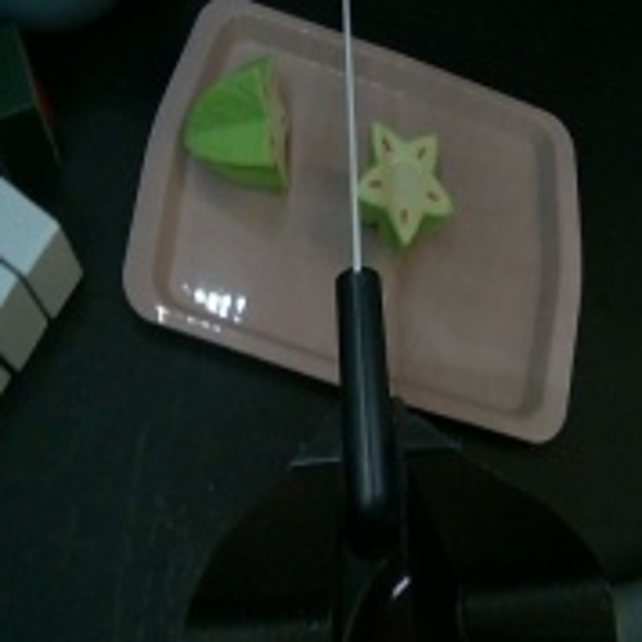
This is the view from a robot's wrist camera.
Find the depth of the spot at pixel 232,384.
Answer:
approx. 10.2 inches
Which object has the greater depth, the spot at pixel 218,358 or the spot at pixel 586,171?
Answer:
the spot at pixel 586,171
Depth estimate for the spot at pixel 431,63, please.
Answer:
approx. 12.7 inches
Find the distance between the spot at pixel 200,164 and the camera.
Answer:
approx. 11.3 inches
If I'm looking through this camera, how far away is the spot at pixel 542,261?
Answer:
approx. 11.3 inches
What depth would a depth sensor at the camera report for the spot at pixel 568,182?
Answer:
approx. 11.4 inches
